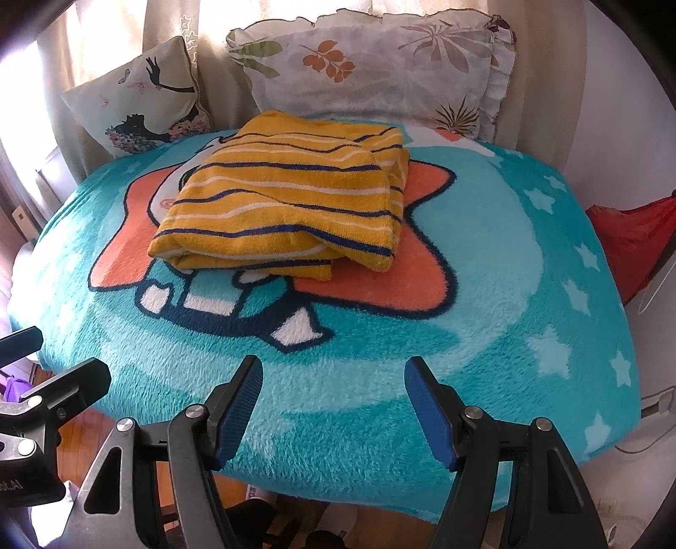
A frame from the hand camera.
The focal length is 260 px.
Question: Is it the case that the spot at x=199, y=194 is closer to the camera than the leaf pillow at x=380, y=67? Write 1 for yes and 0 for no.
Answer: 1

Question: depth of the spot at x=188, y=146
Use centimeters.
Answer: 41.6 cm

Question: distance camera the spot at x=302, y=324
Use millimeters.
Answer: 204 mm

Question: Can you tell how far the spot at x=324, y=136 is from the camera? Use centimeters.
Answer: 26.8 cm

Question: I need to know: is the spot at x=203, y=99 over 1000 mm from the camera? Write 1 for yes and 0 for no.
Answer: 0

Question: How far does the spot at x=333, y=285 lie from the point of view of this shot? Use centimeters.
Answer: 22.2 cm

